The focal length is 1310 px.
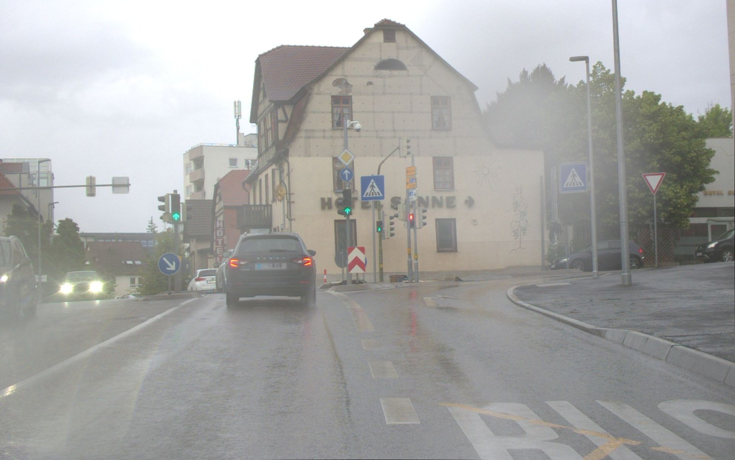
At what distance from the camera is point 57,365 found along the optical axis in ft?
47.8

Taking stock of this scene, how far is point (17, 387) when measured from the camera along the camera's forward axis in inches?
495

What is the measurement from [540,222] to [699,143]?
9.60 meters

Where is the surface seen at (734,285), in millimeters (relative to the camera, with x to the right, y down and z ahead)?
(8103, 1310, 28812)

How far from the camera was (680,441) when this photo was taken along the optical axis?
8.87m

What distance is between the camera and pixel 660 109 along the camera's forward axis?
67.0 meters

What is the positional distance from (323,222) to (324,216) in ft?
1.03

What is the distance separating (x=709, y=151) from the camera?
221ft

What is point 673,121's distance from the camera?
66658 mm

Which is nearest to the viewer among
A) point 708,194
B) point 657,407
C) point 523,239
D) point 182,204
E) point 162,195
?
point 657,407

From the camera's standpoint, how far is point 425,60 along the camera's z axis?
213 ft

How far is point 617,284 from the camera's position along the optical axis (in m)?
31.2

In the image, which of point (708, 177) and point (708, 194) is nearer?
point (708, 177)

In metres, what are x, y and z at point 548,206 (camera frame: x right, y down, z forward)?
(9.20, -0.95, 65.76)

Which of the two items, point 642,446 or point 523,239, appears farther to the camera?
point 523,239

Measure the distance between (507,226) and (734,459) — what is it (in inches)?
2251

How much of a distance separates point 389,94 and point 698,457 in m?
56.6

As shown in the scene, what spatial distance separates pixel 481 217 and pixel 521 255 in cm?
277

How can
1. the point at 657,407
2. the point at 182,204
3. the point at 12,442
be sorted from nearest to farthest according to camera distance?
the point at 12,442 → the point at 657,407 → the point at 182,204

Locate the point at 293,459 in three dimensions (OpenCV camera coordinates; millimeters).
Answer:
(-460, 1501, 8477)

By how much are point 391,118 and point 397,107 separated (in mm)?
621

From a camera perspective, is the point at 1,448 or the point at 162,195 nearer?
the point at 1,448

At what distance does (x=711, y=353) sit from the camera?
1323cm
